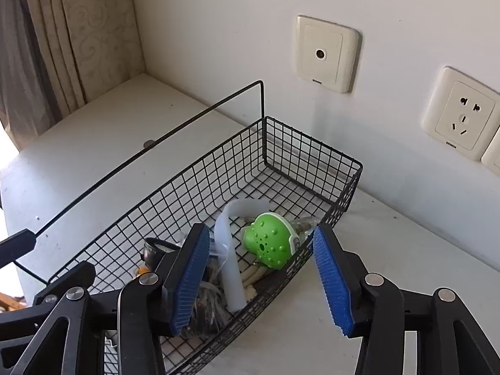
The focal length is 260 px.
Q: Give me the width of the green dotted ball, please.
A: 5.6 cm.
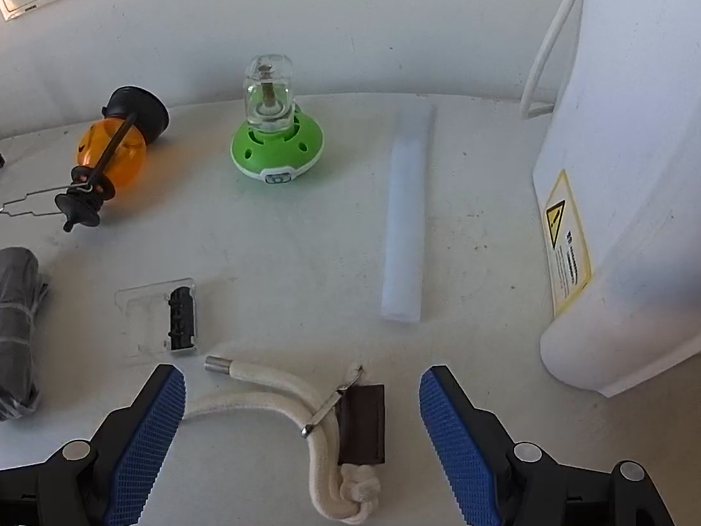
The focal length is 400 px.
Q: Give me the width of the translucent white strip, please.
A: 2.6 cm.
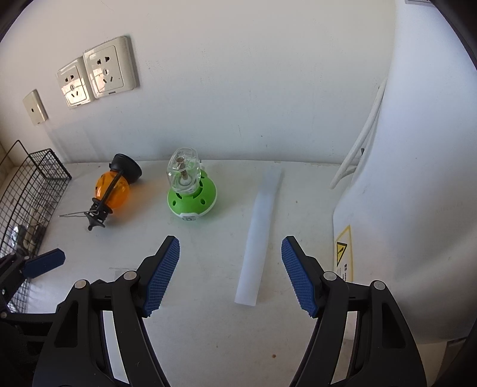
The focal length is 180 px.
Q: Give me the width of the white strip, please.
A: 2.6 cm.
